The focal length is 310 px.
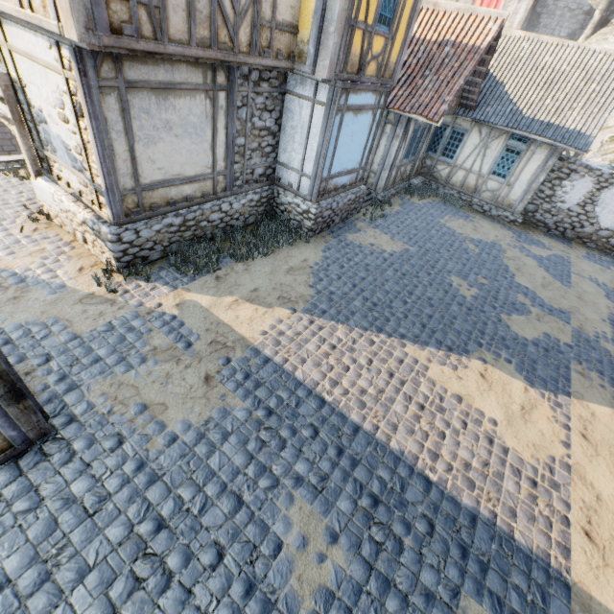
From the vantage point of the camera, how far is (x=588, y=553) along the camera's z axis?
14.4 feet

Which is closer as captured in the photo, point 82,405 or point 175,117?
point 82,405

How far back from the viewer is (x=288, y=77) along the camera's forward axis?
789cm

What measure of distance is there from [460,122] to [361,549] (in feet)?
53.8

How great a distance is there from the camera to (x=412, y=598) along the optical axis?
365 centimetres

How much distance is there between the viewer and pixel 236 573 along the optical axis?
3510mm

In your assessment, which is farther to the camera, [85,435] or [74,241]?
[74,241]

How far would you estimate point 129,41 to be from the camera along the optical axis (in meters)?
4.42

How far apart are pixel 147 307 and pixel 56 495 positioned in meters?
3.37

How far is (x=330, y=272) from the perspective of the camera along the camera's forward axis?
8398 millimetres

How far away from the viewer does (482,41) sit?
32.8 ft

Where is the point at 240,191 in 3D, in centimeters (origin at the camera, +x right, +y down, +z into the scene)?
(-187, -324, 859)

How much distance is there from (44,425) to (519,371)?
8751mm

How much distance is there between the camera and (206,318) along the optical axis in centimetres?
628

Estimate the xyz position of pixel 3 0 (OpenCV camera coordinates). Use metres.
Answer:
(-4.62, -4.66, 4.67)

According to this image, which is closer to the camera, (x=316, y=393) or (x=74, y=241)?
(x=316, y=393)

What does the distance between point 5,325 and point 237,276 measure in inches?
168

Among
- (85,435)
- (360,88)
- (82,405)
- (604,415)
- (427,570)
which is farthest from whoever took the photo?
(360,88)

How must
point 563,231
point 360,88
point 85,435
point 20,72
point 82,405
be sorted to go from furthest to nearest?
1. point 563,231
2. point 360,88
3. point 20,72
4. point 82,405
5. point 85,435

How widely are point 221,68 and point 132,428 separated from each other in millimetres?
7019

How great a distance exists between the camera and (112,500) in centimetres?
378

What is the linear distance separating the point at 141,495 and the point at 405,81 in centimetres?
1363

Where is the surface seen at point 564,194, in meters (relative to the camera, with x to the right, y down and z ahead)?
(11.20, -4.90, 13.35)
